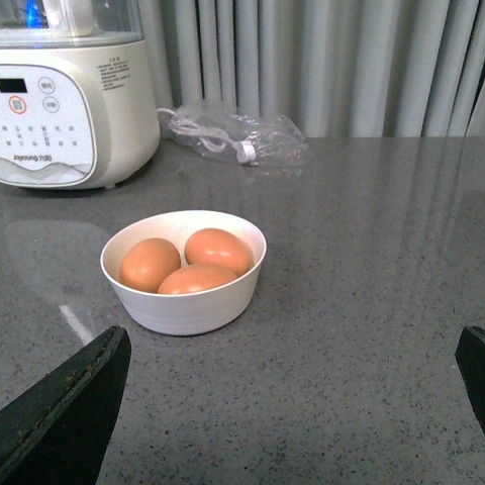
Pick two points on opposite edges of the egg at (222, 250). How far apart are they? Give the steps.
Physical size ≈ 5.4 cm
Opposite edges: (186, 241), (252, 258)
Size in the image = √((252 − 186)² + (258 − 241)²) = 68 px
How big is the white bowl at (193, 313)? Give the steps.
Physical size ≈ 10.5 cm
Opposite edges: (104, 272), (258, 272)
Size in the image = 258 − 104 = 154 px
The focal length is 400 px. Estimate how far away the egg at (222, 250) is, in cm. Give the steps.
Depth = focal length × physical size ÷ size in the image = 400 × 5.4 ÷ 68 = 31.8 cm
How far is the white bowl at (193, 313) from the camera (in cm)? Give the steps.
Depth = focal length × physical size ÷ size in the image = 400 × 10.5 ÷ 154 = 27.3 cm
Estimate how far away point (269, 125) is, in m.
0.574
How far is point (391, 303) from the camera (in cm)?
30.6
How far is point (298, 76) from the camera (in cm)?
69.0
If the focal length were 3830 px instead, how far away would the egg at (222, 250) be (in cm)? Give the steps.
Depth = focal length × physical size ÷ size in the image = 3830 × 5.4 ÷ 68 = 304.1 cm
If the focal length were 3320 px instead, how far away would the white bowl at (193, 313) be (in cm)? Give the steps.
Depth = focal length × physical size ÷ size in the image = 3320 × 10.5 ÷ 154 = 226.4 cm
